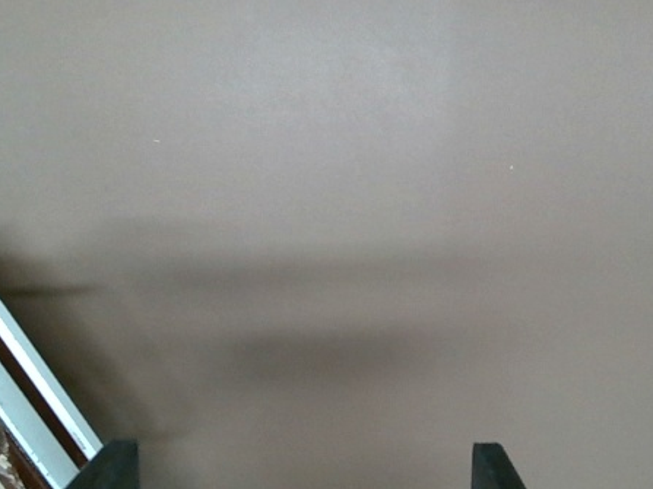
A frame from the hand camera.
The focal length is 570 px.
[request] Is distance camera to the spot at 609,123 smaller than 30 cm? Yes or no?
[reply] no
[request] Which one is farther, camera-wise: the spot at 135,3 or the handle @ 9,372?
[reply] My answer is the spot at 135,3.
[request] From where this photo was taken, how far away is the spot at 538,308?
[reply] 57.0 cm, roughly.
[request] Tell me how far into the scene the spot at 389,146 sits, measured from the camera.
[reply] Around 53.7 cm.
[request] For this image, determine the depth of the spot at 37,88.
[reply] The spot at 37,88 sits about 52.6 cm away.
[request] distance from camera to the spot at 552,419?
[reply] I'd estimate 59.5 cm.
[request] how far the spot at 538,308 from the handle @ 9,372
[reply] I get 46.9 cm.
